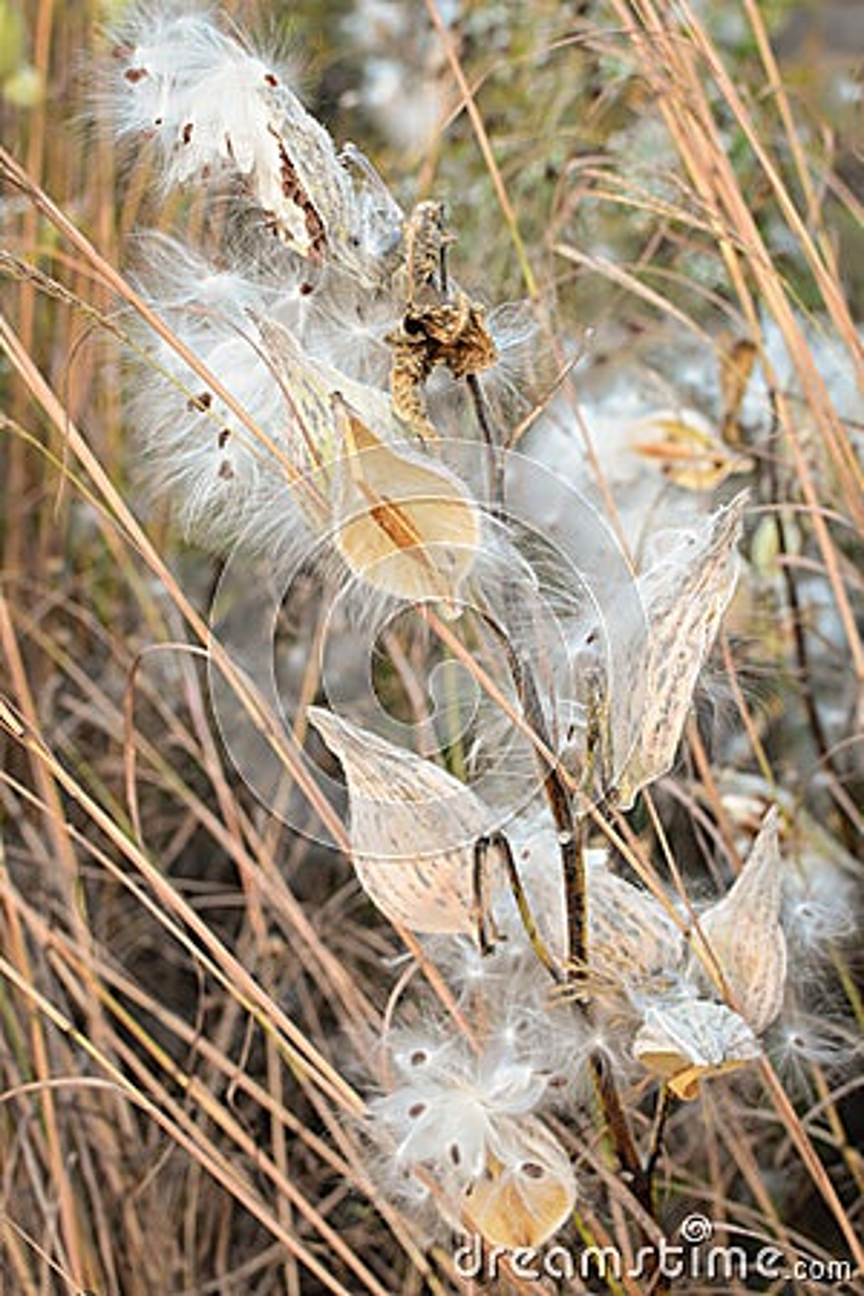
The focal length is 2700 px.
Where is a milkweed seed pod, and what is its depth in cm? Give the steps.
Location: (669, 652)
Edges: (620, 804), (744, 493)
Size in pixels = √((744 − 620)² + (804 − 493)²) = 335 px
Real size ≈ 9.5 cm
Distance = focal length × real size ÷ size in pixels = 2700 × 9.5 ÷ 335 = 76.6 cm
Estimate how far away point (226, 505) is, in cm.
80.9
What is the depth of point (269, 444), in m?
0.764
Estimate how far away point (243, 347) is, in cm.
80.3
